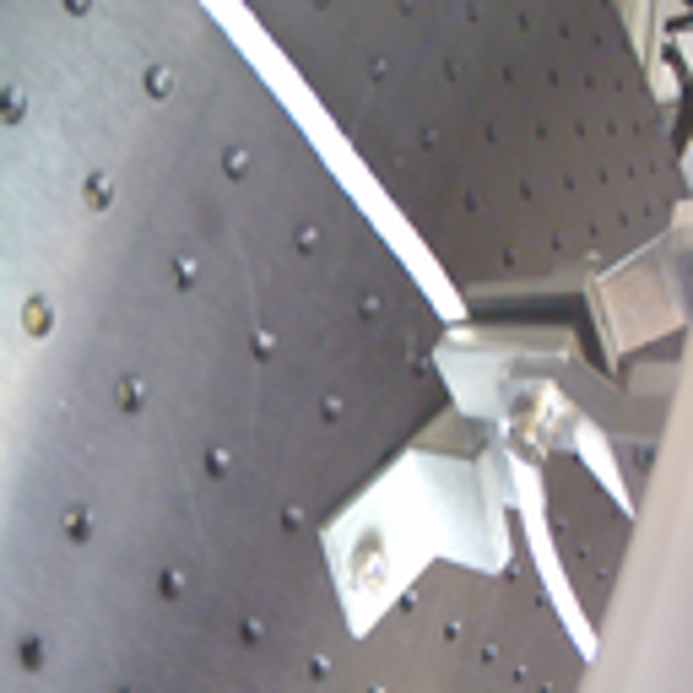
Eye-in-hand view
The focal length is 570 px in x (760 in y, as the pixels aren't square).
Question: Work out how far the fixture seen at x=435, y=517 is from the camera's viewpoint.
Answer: 16.7cm

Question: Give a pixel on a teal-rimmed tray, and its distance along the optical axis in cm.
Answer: I can't answer that: there isn't a teal-rimmed tray in the photo.

